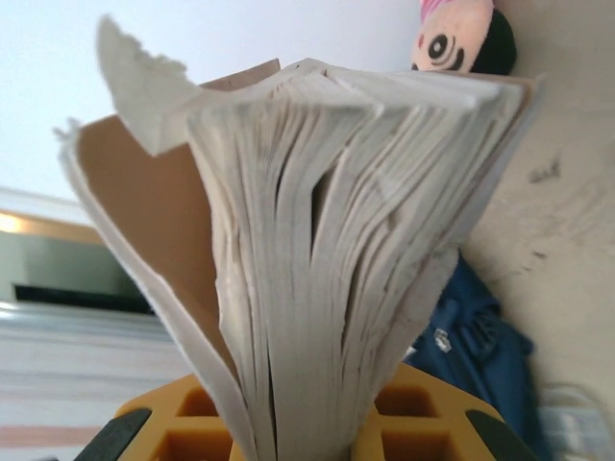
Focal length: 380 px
Query: Given 35 mm, is the book at (x=327, y=241) nearer the camera than that?
Result: No.
